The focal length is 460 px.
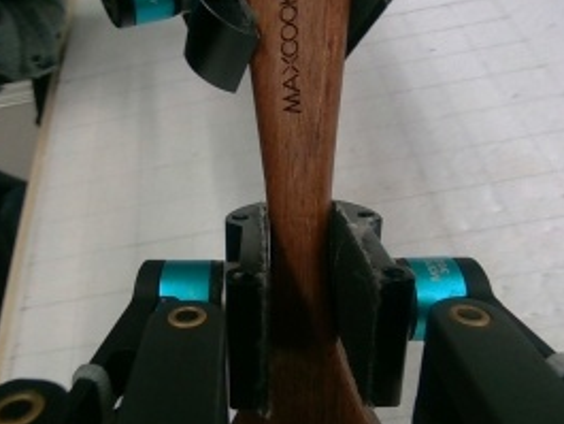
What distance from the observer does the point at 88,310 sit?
171mm

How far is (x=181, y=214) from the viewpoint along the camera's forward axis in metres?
0.193

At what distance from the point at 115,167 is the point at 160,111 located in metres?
0.039

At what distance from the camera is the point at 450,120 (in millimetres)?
208

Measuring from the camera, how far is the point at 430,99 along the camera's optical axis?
21.6cm

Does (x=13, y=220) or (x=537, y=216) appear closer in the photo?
(x=537, y=216)

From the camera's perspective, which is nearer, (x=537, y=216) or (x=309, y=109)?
(x=309, y=109)

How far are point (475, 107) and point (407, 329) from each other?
0.164 m

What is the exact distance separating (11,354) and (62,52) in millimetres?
189

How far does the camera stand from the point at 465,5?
0.835 feet

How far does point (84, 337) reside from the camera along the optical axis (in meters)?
0.165

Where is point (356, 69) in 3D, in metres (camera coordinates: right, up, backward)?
(0.036, 0.071, -0.234)

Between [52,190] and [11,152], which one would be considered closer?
[52,190]

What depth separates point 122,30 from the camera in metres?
0.278

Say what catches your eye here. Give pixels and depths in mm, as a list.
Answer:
- handle [299,184]: 92 mm

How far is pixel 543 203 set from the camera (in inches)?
7.04

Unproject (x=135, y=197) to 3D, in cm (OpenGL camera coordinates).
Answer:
(-6.5, 0.7, -20.1)

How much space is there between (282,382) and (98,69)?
0.230 meters
